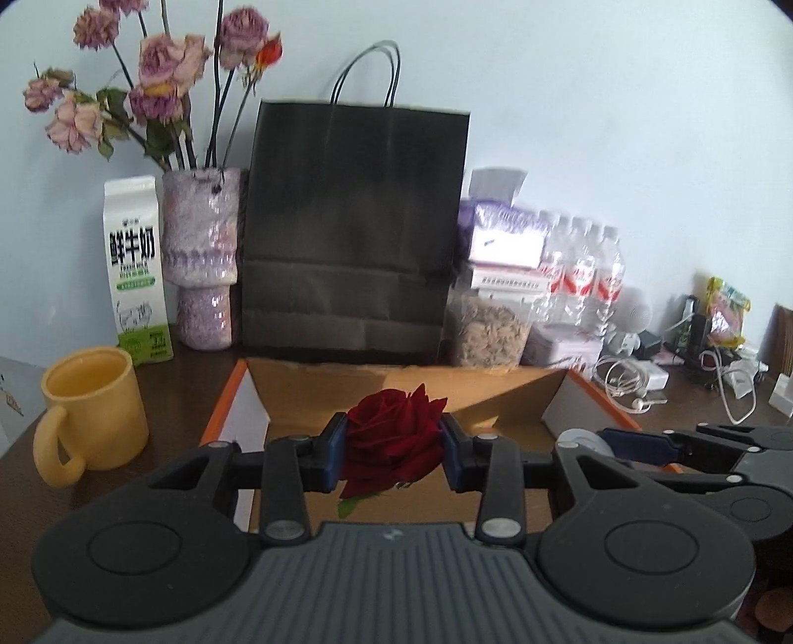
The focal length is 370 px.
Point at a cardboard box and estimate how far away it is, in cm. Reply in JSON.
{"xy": [271, 399], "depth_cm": 32.3}
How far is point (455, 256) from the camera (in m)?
0.434
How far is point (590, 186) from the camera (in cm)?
51.2
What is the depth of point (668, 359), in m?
0.573
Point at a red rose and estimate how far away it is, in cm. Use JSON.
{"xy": [395, 444], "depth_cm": 12.5}
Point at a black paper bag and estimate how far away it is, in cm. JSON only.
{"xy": [351, 224], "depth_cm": 42.0}
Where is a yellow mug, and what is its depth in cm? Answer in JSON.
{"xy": [94, 412], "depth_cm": 21.2}
